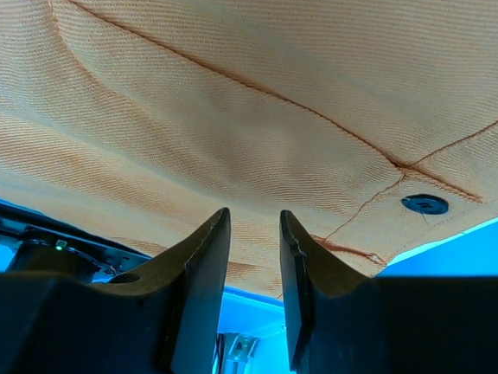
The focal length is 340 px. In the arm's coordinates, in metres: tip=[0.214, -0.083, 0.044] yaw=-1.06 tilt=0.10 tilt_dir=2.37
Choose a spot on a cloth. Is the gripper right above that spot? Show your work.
Cloth: at (162, 96)
Where the gripper would land: (258, 186)
Offset right in the image ≈ -0.033 m
Offset up in the image ≈ 0.052 m
Image right, in the arm's axes = (cos(yaw), sin(yaw)) = (cos(-1.06), sin(-1.06)) = (0.489, -0.872)
Image up, in the arm's axes = (-sin(yaw), cos(yaw)) = (0.872, 0.489)
Move = offset right * image right + offset up * image up = -0.033 * (0.489, -0.872) + 0.052 * (0.872, 0.489) = (0.029, 0.054) m
Goal = tip + move = (0.214, -0.083) + (0.029, 0.054) = (0.243, -0.029) m
Length of the move = sqrt(0.029^2 + 0.054^2) = 0.061 m
Lined up (within 0.02 m)? 0.061 >= 0.02, so no
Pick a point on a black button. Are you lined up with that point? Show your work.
Black button: at (424, 204)
Where the gripper would land: (258, 186)
Offset right in the image ≈ 0.074 m
Offset up in the image ≈ 0.005 m (as if seen from straight overhead; perspective puts the point's pixel below the landing spot)
Image right, in the arm's axes = (cos(yaw), sin(yaw)) = (cos(-1.06), sin(-1.06)) = (0.489, -0.872)
Image up, in the arm's axes = (-sin(yaw), cos(yaw)) = (0.872, 0.489)
Move = offset right * image right + offset up * image up = 0.074 * (0.489, -0.872) + 0.005 * (0.872, 0.489) = (0.041, -0.062) m
Goal = tip + move = (0.214, -0.083) + (0.041, -0.062) = (0.255, -0.145) m
Length of the move = sqrt(0.041^2 + (-0.062)^2) = 0.074 m
Lined up (within 0.02 m)? 0.074 >= 0.02, so no
